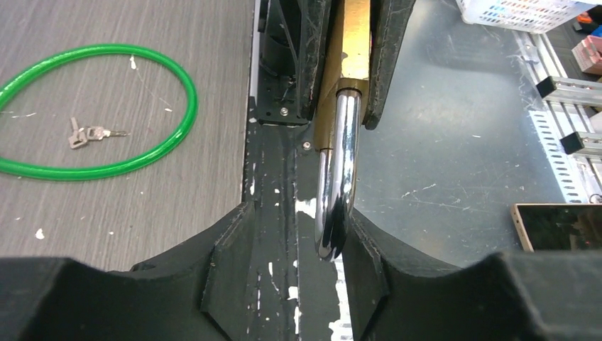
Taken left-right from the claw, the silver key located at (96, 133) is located 22.9 centimeters left.
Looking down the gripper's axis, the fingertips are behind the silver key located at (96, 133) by 17.5 centimeters.
